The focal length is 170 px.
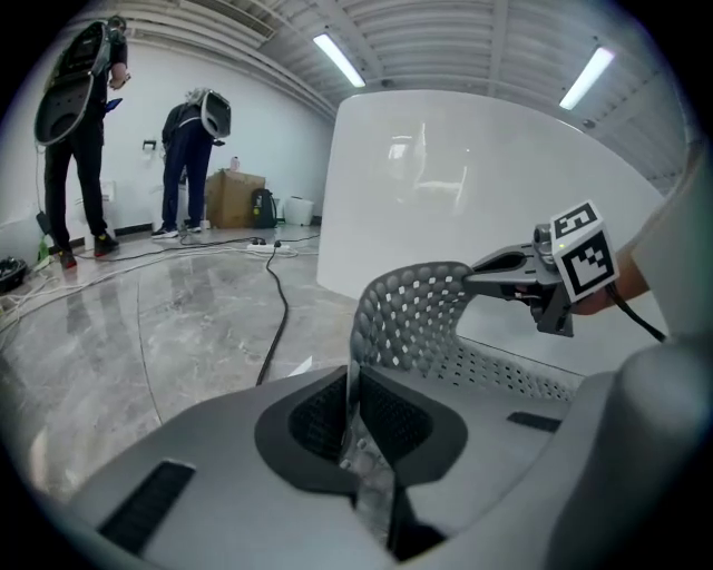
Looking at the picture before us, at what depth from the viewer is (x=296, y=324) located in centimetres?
32.4

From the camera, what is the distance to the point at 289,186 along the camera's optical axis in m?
2.79

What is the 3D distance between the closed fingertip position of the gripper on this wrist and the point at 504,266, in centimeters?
23.6

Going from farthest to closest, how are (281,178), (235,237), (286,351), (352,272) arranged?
(281,178), (235,237), (352,272), (286,351)

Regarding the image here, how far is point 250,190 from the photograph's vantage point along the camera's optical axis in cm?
161.2

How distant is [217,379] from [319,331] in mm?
190

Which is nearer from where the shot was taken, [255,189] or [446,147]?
[446,147]

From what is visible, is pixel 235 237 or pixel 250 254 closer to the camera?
pixel 250 254

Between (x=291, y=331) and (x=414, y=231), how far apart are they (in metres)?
0.34

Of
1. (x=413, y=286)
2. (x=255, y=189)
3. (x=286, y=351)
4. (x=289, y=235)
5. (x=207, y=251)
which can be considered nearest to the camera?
(x=413, y=286)

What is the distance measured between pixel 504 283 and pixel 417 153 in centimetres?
32.1

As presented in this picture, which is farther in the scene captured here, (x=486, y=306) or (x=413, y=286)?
(x=486, y=306)

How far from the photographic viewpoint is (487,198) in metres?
0.27

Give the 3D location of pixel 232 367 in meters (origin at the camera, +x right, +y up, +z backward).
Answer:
(-0.179, -0.123, -0.197)

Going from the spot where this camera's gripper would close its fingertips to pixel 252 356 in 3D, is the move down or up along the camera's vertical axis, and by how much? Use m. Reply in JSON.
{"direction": "down", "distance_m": 0.061}

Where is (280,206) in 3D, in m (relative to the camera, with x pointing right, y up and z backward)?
(-1.400, 1.434, -2.795)

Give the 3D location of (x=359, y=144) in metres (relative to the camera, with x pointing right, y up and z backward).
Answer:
(0.008, 0.352, -0.351)

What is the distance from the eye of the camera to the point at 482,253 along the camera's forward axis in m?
0.30

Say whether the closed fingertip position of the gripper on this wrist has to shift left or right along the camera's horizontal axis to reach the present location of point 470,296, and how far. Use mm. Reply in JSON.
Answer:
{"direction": "right", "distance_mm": 161}

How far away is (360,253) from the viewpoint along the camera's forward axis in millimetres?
431

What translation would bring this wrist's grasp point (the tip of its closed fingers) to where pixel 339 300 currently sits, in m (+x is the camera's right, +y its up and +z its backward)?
(-0.053, 0.009, -0.343)

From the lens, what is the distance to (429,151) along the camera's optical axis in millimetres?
291

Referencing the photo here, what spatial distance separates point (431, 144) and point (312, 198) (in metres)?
3.71

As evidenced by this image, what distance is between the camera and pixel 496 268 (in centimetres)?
20.3

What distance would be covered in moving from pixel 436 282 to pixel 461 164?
286mm

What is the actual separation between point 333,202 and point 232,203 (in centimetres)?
180.1

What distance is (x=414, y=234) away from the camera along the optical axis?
0.36 metres
